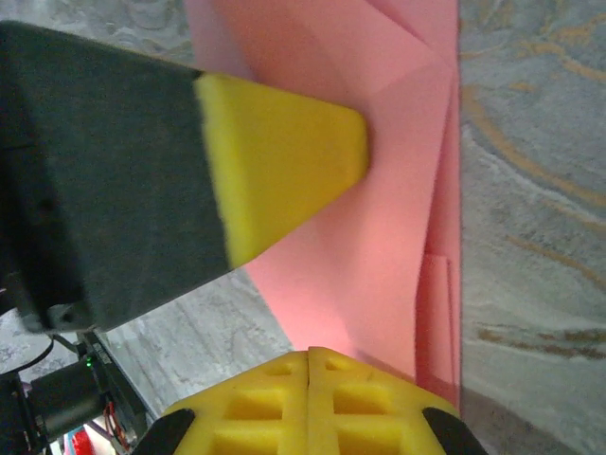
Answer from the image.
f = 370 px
**Question:** Does the TCP fall short of the paper at column 379, row 218 after 3 cm along its heading?
**Answer:** no

**Question:** In image terms, is the paper at column 379, row 218 left of the end effector?
**Answer:** no

